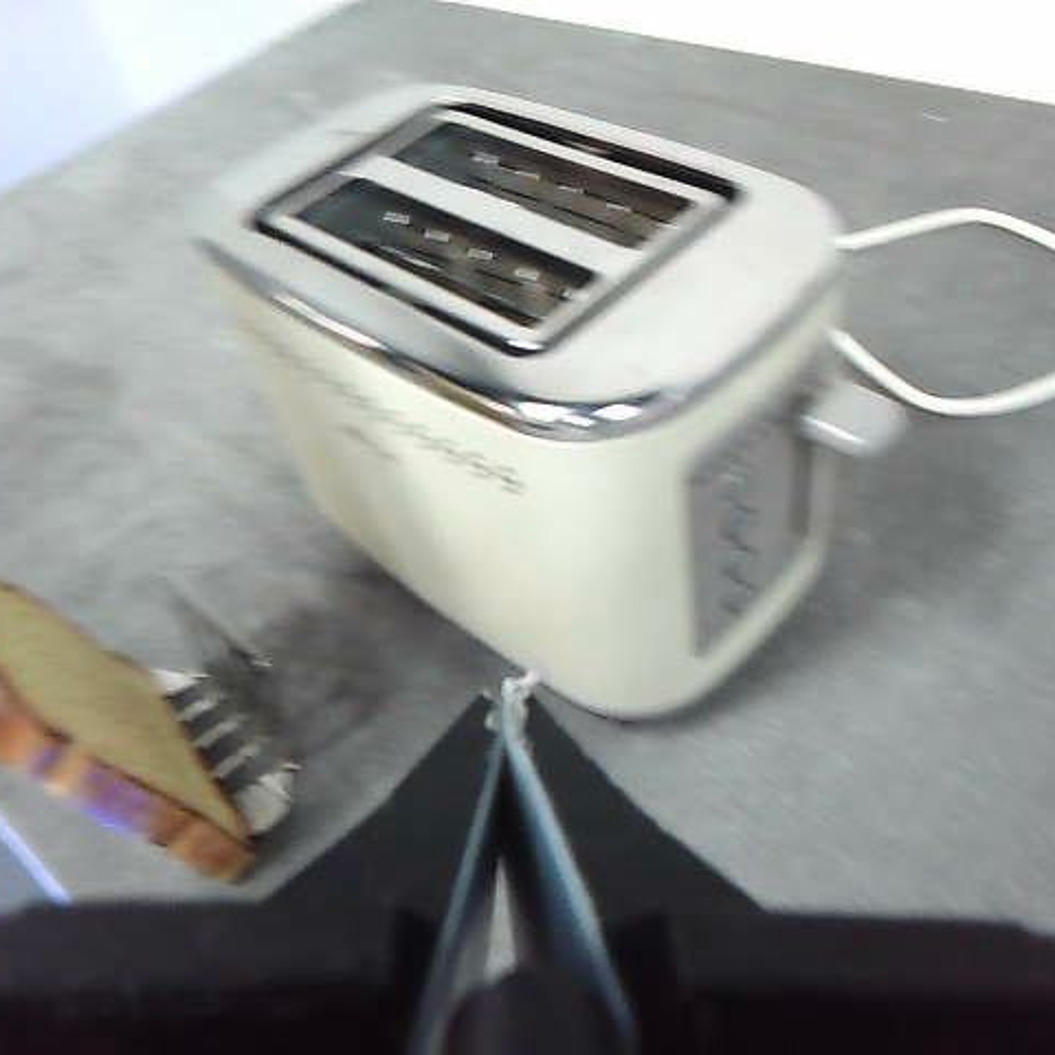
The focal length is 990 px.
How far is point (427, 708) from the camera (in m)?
0.443
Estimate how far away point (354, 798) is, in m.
0.419
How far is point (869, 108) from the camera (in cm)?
73.0
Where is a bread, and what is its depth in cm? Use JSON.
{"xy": [53, 704], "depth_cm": 32.6}
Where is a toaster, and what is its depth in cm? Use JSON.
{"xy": [561, 390], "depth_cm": 29.8}
